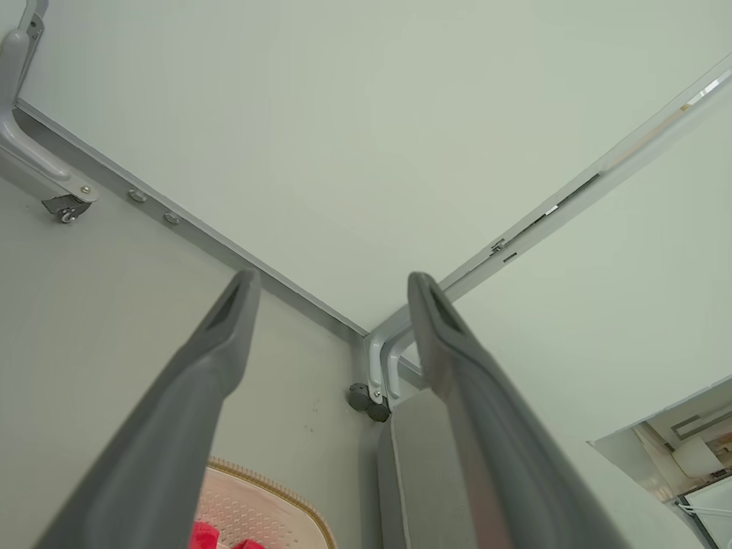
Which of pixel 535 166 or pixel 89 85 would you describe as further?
pixel 535 166

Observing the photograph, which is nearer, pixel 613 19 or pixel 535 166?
pixel 613 19

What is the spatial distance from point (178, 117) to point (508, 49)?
0.598 meters

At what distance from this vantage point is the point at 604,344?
1.121 metres

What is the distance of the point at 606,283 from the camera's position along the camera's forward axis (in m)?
0.988

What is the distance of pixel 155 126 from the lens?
2.141 ft

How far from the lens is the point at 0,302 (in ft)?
1.505

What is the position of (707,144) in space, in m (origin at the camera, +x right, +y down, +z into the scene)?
(0.690, -0.264, 0.796)

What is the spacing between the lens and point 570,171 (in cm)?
80.6

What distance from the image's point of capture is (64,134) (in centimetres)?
63.8

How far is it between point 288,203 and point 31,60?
52.3 cm

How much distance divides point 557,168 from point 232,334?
862 millimetres

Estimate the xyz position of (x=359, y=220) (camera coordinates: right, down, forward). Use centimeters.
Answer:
(-1.3, -11.8, 82.1)

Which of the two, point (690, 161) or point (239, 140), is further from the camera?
point (690, 161)

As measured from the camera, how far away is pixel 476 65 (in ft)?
2.170

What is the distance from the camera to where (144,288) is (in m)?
0.659

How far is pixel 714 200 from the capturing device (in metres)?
0.876

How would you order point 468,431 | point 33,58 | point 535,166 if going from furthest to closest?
point 535,166 → point 33,58 → point 468,431

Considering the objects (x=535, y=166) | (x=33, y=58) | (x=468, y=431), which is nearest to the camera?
(x=468, y=431)

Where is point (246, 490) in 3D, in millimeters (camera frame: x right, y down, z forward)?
(-144, 264, 446)

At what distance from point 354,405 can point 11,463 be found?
0.652 m

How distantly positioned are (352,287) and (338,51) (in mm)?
515

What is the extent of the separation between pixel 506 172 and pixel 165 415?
830 millimetres
